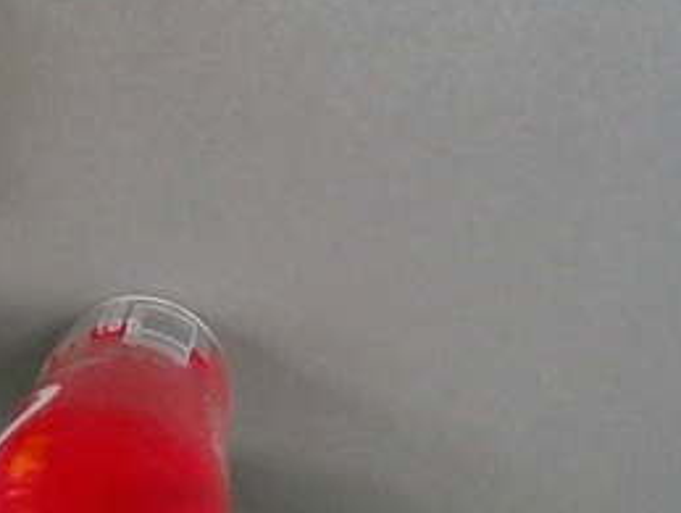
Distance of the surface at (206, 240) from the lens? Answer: roughly 0.283m
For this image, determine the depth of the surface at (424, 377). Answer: roughly 0.299m
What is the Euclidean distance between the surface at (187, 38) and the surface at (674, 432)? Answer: roughly 0.180m
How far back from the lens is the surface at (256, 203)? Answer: roughly 0.283m
